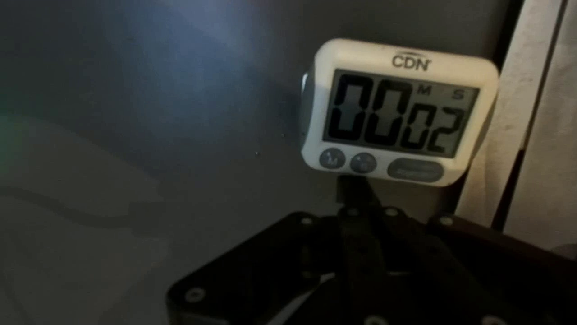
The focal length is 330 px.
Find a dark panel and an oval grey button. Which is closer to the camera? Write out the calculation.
Dark panel: pixel (203, 149), depth: about 19.0 cm
Oval grey button: pixel (414, 170), depth: about 15.9 cm
Depths: 15.9 < 19.0
Closer: oval grey button
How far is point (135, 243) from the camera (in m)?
0.223
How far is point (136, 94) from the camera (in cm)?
17.9
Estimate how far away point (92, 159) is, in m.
0.198
